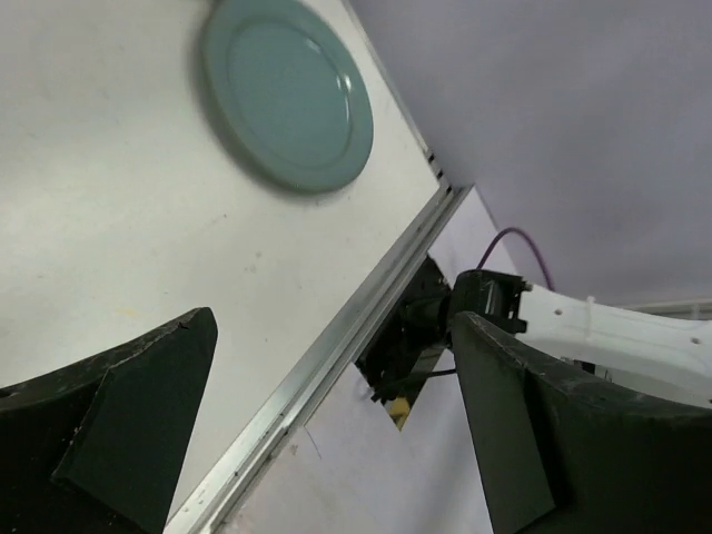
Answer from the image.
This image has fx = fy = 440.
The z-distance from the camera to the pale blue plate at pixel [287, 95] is 0.46 m.
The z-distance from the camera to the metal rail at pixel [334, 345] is 0.47 m.
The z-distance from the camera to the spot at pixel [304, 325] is 0.44 m.
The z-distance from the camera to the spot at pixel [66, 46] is 0.33 m.
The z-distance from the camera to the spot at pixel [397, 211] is 0.57 m.
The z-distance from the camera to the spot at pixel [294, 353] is 0.43 m.
